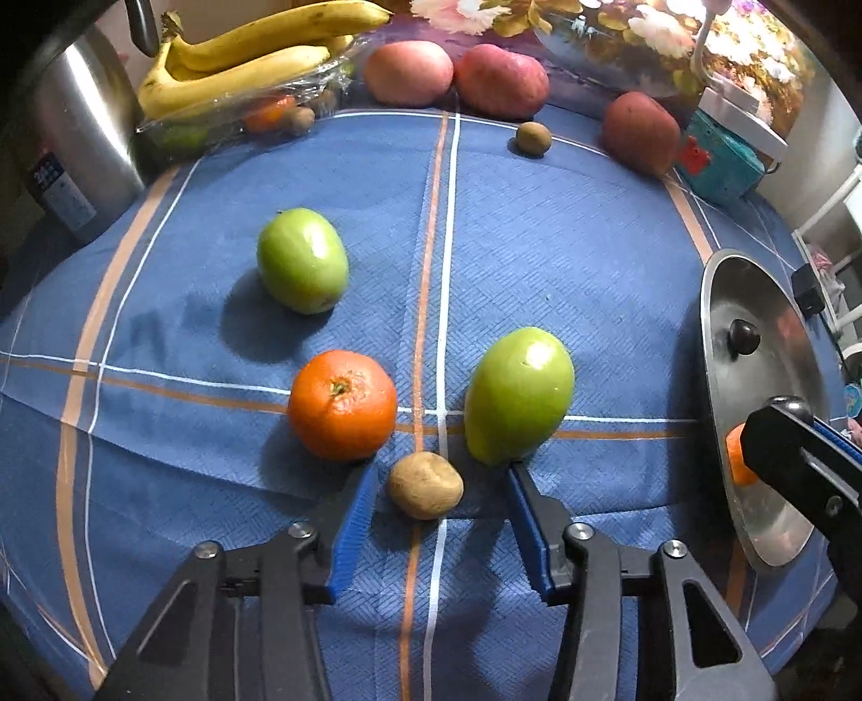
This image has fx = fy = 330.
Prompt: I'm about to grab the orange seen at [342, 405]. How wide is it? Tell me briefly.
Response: The orange seen at [342, 405] is approximately 3.6 cm in width.

